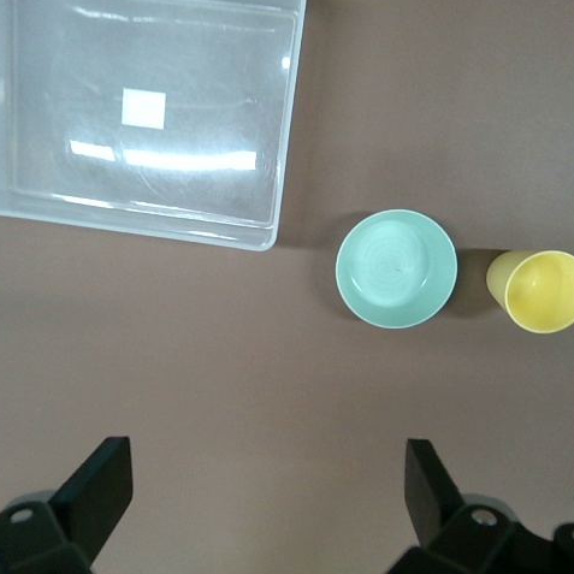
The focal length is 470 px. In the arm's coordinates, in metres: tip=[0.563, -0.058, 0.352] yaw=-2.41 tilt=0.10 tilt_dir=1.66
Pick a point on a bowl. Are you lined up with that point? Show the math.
Bowl: at (396, 267)
Spot straight below the gripper: (306, 293)
Offset right in the image ≈ 0.098 m
Offset up in the image ≈ 0.027 m
Image right, in the arm's axes = (cos(yaw), sin(yaw)) = (cos(-2.41), sin(-2.41)) = (-0.744, -0.668)
Image up, in the arm's axes = (-sin(yaw), cos(yaw)) = (0.668, -0.744)
Move = offset right × image right + offset up × image up = 0.098 × (-0.744, -0.668) + 0.027 × (0.668, -0.744) = (-0.055, -0.086) m
Target = tip + move = (0.563, -0.058) + (-0.055, -0.086) = (0.508, -0.144) m
Length of the move = √((-0.055)² + (-0.086)²) = 0.102 m
Lined up (within 0.02 m)? 0.102 ≥ 0.02, so no
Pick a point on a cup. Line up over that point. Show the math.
Cup: at (545, 291)
Spot straight below the gripper: (306, 293)
Offset right in the image ≈ 0.244 m
Offset up in the image ≈ 0.005 m
Image right, in the arm's axes = (cos(yaw), sin(yaw)) = (cos(-2.41), sin(-2.41)) = (-0.744, -0.668)
Image up, in the arm's axes = (-sin(yaw), cos(yaw)) = (0.668, -0.744)
Move = offset right × image right + offset up × image up = 0.244 × (-0.744, -0.668) + 0.005 × (0.668, -0.744) = (-0.178, -0.167) m
Target = tip + move = (0.563, -0.058) + (-0.178, -0.167) = (0.385, -0.225) m
Length of the move = √((-0.178)² + (-0.167)²) = 0.244 m
Lined up before the move (within 0.02 m)? 0.244 ≥ 0.02, so no
